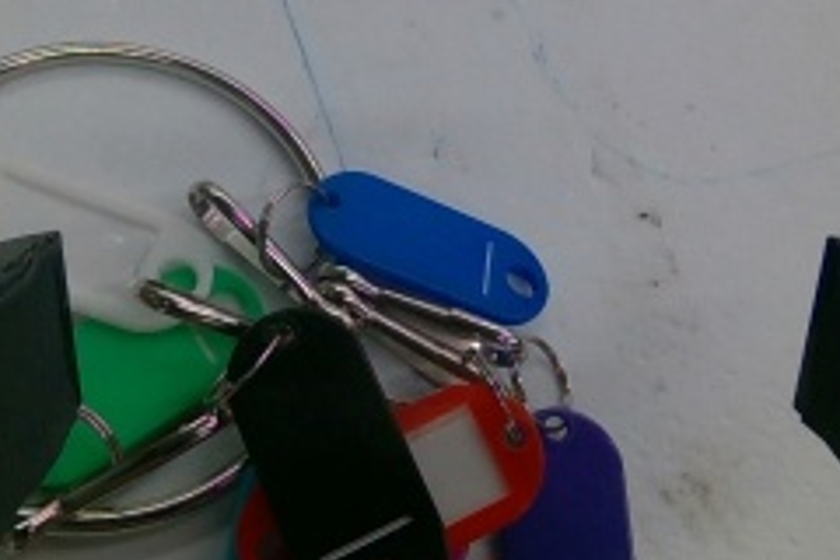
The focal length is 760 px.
[request] From which side should air be blown at the green tag at pixel (152, 372) to move it toward the photo's middle, right or left?
[reply] left
[request] A curtain is raised over the photo from its bottom edge. Which of the green tag at pixel (152, 372) or the blue tag at pixel (428, 250) gets covered first?
[reply] the green tag
